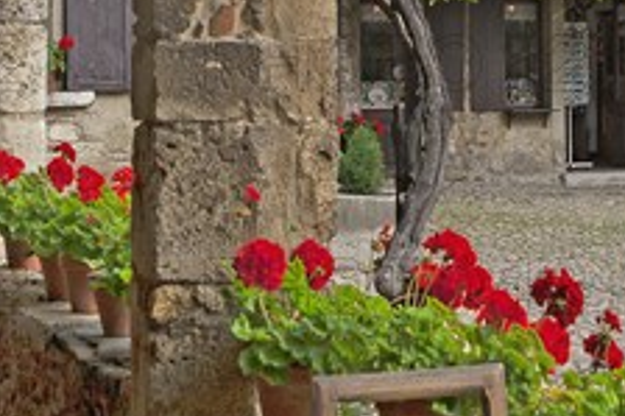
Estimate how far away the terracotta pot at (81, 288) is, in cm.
609.0
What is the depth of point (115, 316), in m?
5.54
